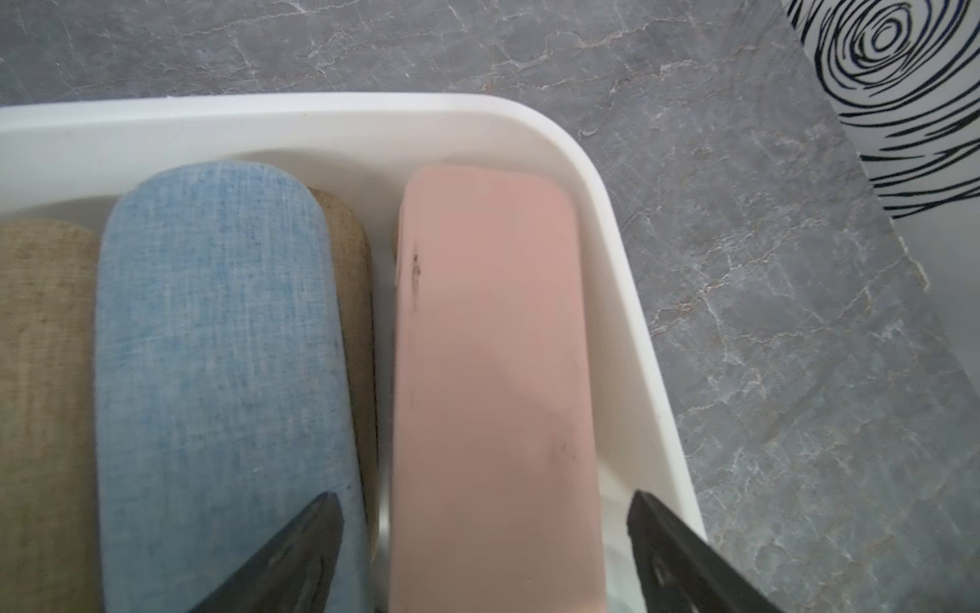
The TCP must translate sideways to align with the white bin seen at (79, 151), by 13.6 centimeters to the left.
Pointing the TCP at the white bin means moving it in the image up.
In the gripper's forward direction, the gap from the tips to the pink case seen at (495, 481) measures 1.0 centimeters.
